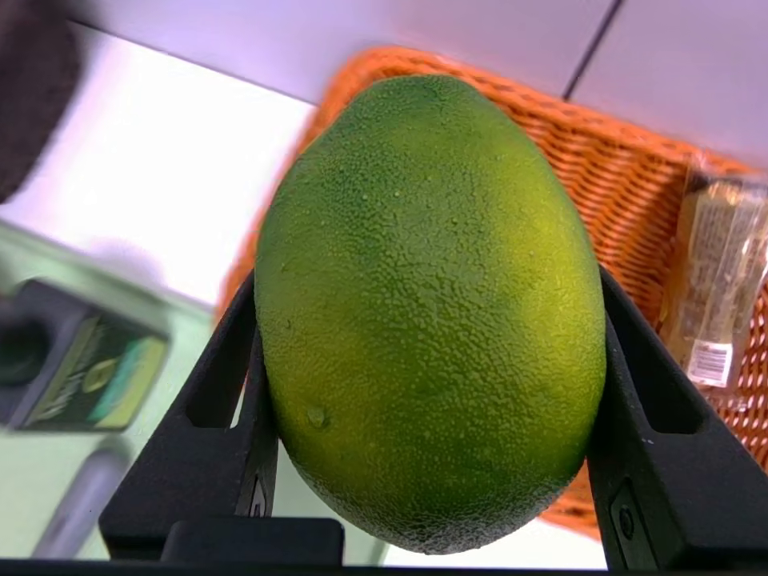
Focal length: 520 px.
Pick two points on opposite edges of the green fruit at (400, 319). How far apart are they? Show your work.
True span ≈ 6.1 cm
Edge pixels: (264, 345), (599, 282)
Apparent span = √((599 - 264)² + (345 - 282)²) = 341 px
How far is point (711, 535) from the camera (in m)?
0.071
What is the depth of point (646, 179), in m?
0.279
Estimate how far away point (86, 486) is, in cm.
27.9
